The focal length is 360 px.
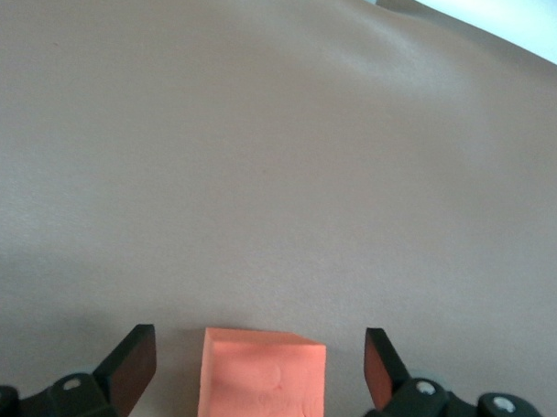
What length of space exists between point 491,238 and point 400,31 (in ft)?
0.646

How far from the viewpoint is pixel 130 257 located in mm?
221

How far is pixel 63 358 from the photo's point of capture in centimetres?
20.1

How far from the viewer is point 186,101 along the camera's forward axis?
25.2 centimetres

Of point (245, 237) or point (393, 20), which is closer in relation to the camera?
point (245, 237)

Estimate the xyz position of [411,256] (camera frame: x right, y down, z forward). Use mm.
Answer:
(103, 37, 272)

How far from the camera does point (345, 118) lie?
28.3 cm

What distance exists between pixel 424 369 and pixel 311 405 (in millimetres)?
124

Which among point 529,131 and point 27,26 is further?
point 529,131

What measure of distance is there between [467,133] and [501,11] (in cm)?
12.9

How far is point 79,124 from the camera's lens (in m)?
0.230

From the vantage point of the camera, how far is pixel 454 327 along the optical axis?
268mm

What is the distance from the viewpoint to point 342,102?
0.935ft

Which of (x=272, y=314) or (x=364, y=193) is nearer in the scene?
(x=272, y=314)

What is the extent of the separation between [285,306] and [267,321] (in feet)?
0.050

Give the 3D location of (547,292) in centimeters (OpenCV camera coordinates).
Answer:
(23.1, 7.2, 29.8)

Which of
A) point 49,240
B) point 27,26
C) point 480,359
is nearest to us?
point 49,240

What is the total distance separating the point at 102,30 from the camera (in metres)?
0.248

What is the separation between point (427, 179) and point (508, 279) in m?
0.108

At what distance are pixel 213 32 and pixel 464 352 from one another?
0.310m

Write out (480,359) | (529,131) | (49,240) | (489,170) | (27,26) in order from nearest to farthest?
(49,240)
(27,26)
(480,359)
(489,170)
(529,131)

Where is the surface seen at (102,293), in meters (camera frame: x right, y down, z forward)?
(-0.106, 0.051, 0.213)

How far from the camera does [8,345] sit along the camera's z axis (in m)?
0.196
